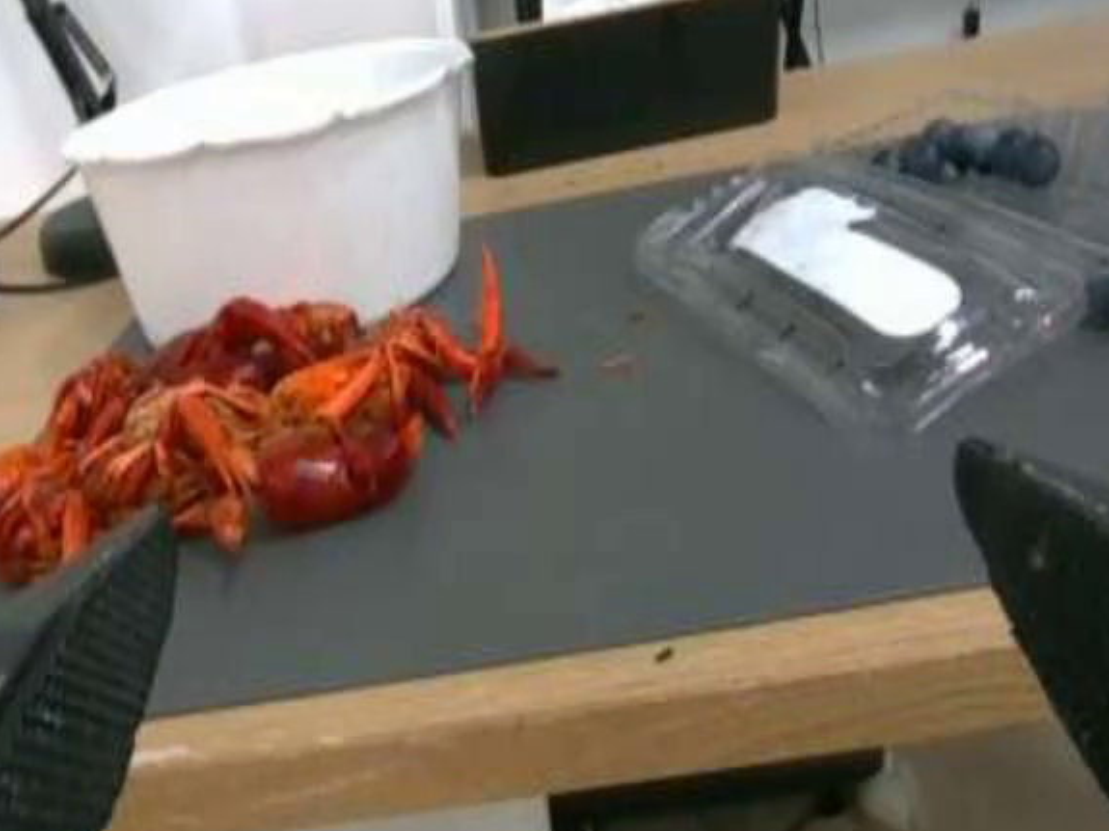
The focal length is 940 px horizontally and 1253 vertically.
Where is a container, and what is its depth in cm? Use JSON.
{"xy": [292, 178], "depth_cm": 44.3}
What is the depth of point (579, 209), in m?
0.604
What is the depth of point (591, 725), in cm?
25.6
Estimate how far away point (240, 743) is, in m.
0.267
